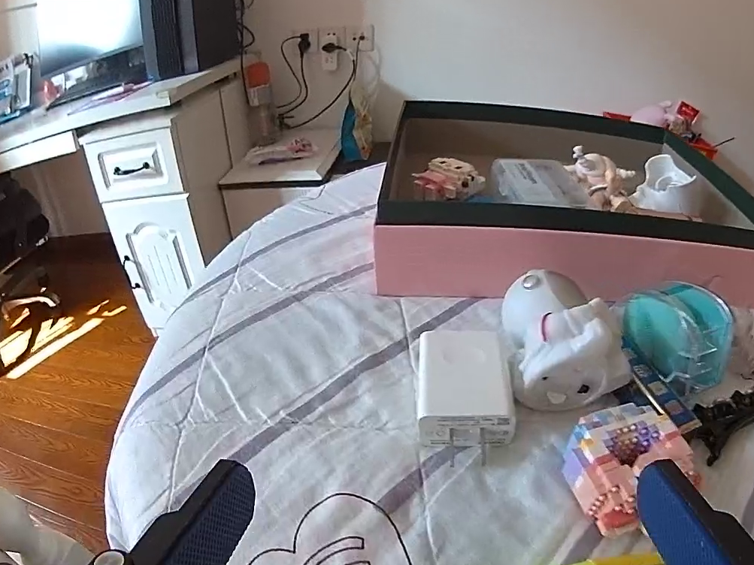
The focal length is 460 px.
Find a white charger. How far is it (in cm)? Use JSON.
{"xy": [464, 388], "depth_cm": 18.5}
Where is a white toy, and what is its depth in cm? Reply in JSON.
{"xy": [558, 347], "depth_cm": 18.5}
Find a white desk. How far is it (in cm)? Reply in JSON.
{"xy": [137, 137], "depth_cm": 82.4}
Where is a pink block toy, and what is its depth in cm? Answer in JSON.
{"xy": [611, 467], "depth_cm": 15.6}
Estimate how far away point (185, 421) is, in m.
0.185
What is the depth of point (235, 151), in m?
1.143
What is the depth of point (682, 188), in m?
0.297
